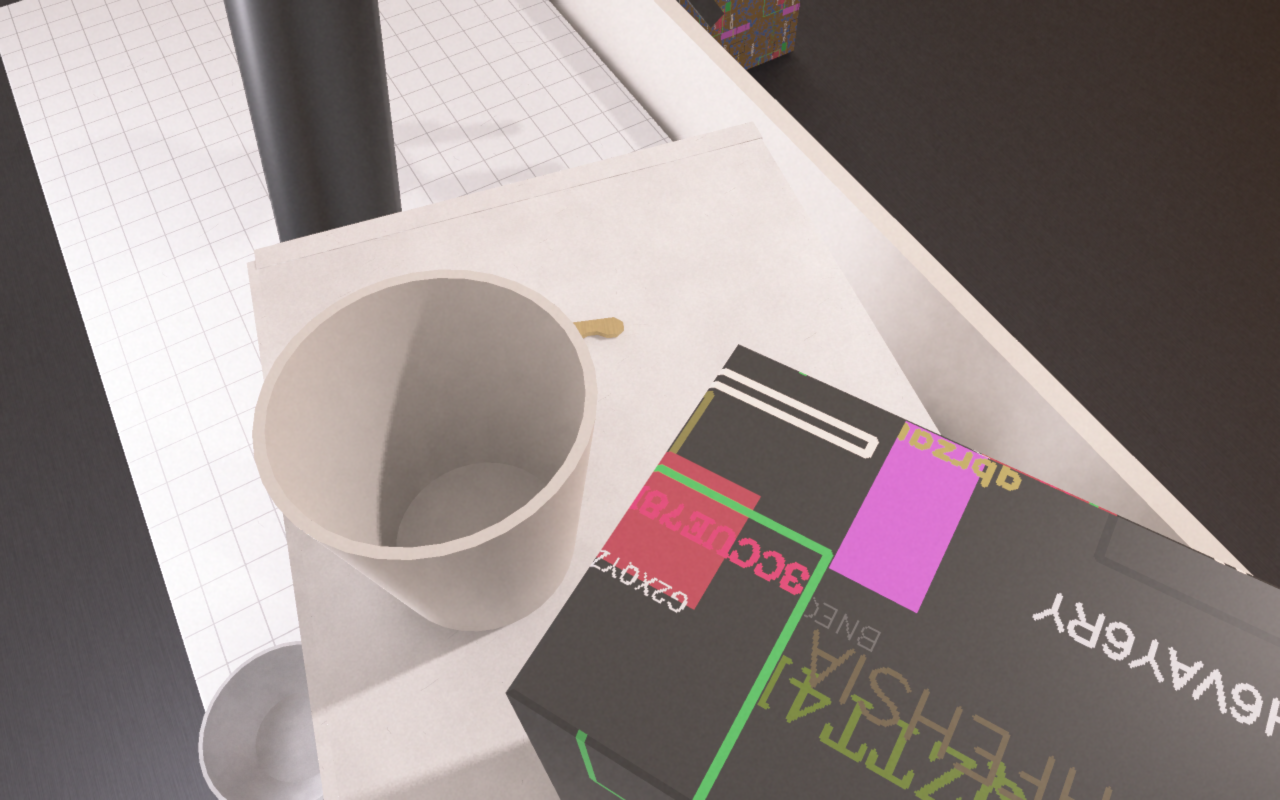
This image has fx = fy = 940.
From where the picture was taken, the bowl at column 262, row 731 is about 73.9 centimetres away.
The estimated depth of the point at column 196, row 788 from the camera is 137.3 centimetres.
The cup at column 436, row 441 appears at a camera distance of 29.8 centimetres.
